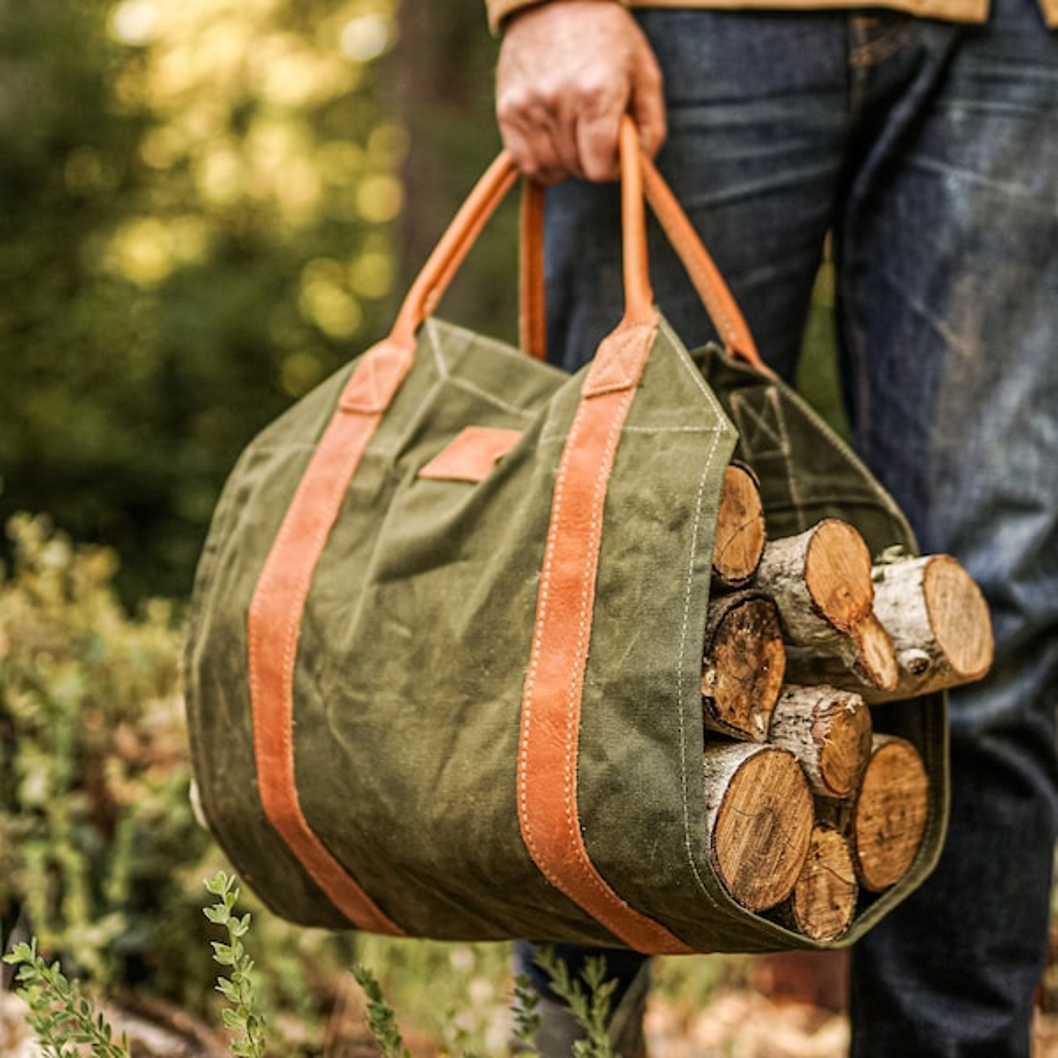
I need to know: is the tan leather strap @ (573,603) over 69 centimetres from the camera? Yes.
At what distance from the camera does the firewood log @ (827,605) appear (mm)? Depth: 1202 millimetres.
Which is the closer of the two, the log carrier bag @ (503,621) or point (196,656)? It's the log carrier bag @ (503,621).
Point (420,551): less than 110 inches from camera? Yes.
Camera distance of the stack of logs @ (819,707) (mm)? 1210 millimetres or so.
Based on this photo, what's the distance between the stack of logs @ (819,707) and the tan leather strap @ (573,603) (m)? Looks like 0.156 metres.
